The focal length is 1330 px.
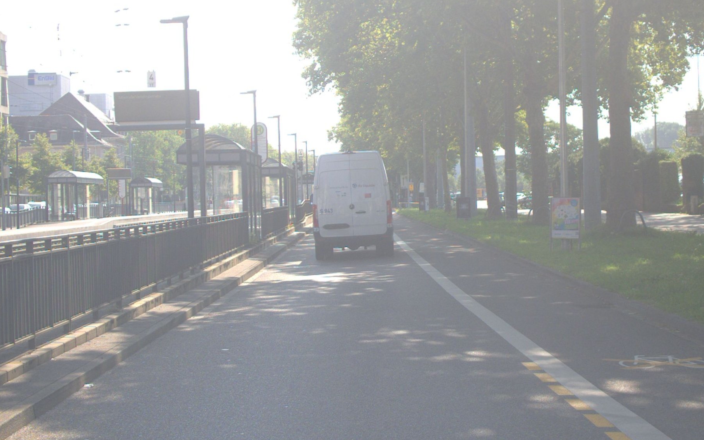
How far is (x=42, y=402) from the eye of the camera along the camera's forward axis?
363 inches

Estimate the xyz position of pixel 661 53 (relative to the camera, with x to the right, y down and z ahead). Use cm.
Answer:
(1252, -669, 5383)

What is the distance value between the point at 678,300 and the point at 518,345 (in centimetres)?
412

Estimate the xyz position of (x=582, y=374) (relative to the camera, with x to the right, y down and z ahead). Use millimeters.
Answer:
(1984, 1320, 11485)

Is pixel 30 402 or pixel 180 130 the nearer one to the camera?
pixel 30 402

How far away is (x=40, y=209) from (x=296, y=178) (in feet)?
74.1

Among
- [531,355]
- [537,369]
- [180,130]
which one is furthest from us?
[180,130]

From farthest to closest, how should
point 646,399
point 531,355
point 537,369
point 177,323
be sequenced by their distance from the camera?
point 177,323 > point 531,355 > point 537,369 > point 646,399

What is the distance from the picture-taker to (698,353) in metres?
12.8

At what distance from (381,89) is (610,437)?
56.1 metres

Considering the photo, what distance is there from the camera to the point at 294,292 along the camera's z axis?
21.7 meters

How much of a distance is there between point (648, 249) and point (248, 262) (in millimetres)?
8839

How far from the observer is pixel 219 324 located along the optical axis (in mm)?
16331

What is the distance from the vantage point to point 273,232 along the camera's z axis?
40.3 meters

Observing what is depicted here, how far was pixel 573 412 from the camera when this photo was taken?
954 centimetres

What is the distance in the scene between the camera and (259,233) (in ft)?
116

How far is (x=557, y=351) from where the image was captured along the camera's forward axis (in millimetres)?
13177

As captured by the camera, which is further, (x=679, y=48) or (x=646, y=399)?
(x=679, y=48)

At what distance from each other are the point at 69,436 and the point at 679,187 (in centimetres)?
6064

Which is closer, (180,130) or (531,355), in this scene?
(531,355)

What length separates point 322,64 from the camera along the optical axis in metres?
50.2

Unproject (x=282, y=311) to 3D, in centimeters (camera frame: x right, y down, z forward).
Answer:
(-93, 123, 1795)

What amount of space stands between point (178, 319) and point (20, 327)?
5228mm
